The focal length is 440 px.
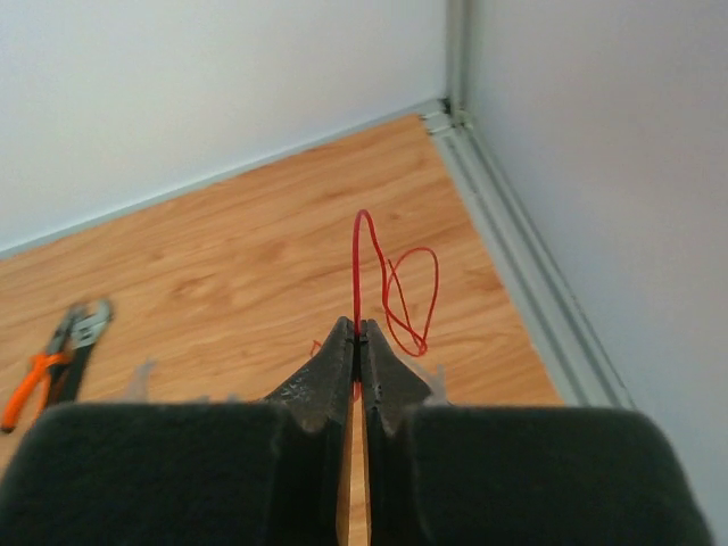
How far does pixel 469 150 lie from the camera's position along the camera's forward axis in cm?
60.7

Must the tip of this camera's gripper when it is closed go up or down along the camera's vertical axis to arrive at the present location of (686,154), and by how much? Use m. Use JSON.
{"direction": "up", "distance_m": 0.094}

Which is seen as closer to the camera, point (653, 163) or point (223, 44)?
point (653, 163)

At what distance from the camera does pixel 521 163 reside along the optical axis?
21.05 inches

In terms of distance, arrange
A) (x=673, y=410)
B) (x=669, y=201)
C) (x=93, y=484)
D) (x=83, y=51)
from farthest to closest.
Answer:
(x=83, y=51), (x=673, y=410), (x=669, y=201), (x=93, y=484)

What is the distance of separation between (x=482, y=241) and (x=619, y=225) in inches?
6.45

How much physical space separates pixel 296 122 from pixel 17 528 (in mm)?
624

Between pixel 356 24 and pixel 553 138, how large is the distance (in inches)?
10.29

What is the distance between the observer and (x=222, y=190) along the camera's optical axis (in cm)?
61.9

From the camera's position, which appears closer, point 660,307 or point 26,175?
point 660,307

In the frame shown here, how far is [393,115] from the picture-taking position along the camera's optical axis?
0.633 metres

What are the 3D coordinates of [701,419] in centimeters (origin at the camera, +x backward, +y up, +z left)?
(-35.7, -12.2, -27.8)

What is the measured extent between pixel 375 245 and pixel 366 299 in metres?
0.071

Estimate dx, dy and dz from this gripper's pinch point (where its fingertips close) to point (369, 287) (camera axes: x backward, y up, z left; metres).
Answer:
(-0.369, 0.000, -0.016)

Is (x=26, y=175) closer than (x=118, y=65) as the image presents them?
No

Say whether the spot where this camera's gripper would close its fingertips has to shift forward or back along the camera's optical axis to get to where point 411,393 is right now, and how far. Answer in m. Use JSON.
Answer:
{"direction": "back", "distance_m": 0.065}

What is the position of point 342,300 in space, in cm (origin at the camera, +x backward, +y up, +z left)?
(-51.5, -3.6, 2.1)

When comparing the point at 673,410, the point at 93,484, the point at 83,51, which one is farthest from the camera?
the point at 83,51

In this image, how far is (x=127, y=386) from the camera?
0.514 m

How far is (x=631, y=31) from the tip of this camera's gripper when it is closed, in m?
0.294

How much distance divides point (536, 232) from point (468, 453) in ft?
1.862

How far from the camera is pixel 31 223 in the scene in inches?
24.53

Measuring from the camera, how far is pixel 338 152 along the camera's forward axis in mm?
613

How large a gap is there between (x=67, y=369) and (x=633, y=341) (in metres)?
0.624

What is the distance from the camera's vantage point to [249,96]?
55.0 cm

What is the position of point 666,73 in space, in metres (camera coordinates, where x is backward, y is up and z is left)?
(-0.275, 0.124, -0.192)

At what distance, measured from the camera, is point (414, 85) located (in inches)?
24.17
